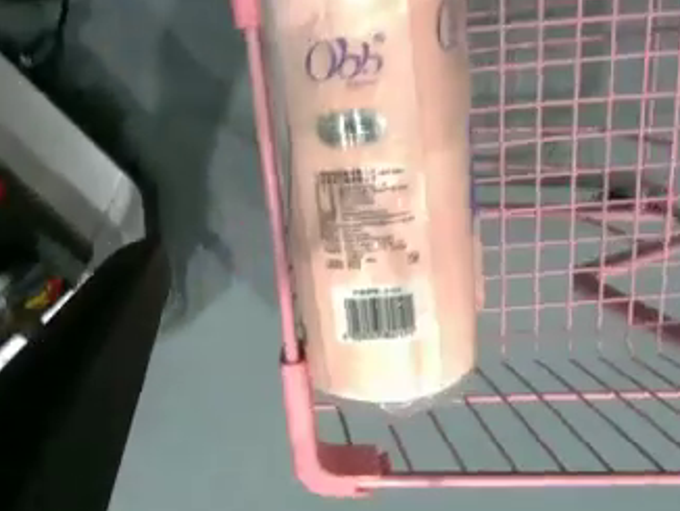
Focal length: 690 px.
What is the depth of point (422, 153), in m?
0.28
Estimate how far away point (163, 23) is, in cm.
82.0
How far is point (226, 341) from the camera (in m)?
0.99
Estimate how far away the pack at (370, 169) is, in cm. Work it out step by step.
Actual size ≈ 7.4 cm
Opposite edges: (291, 178), (468, 160)
Size in the image = √((468 - 291)² + (178 - 160)²) = 178 px
Depth = focal length × actual size / size in the image = 690 × 7.4 / 178 = 28.7 cm
